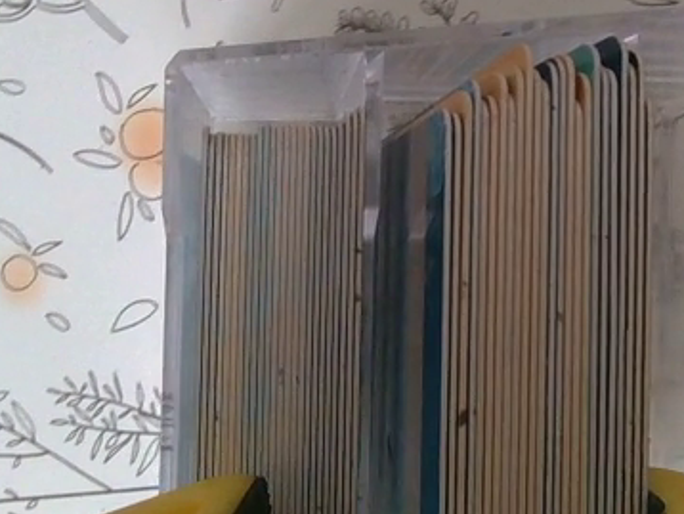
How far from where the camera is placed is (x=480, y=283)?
81 mm

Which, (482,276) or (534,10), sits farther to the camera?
(534,10)

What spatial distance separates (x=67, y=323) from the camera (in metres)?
0.171

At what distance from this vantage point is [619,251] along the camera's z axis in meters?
0.080

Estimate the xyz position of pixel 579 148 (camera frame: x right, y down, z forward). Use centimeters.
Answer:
(2.6, -1.2, 8.0)

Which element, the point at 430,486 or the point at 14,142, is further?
the point at 14,142

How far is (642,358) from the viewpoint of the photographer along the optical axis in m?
0.080

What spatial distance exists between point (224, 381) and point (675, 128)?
0.095m

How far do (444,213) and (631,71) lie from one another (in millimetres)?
26

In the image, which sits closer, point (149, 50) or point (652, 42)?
point (652, 42)

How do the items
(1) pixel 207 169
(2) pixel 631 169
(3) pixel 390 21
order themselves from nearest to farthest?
(2) pixel 631 169
(1) pixel 207 169
(3) pixel 390 21

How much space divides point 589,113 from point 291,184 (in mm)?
38

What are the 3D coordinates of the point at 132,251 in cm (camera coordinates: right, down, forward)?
(-4.4, -0.1, 16.7)

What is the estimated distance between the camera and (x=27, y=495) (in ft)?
0.570

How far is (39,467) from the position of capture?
173 mm

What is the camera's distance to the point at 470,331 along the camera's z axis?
81mm

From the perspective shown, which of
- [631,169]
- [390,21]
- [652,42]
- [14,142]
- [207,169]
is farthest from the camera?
[14,142]

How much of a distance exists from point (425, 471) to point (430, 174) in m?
0.033

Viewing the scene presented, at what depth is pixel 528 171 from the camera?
8.1cm

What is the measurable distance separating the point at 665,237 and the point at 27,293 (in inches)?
5.37

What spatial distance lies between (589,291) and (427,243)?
0.019 metres

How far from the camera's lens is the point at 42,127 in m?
0.173

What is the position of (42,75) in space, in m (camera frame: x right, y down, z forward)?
(-0.066, -0.041, 0.173)
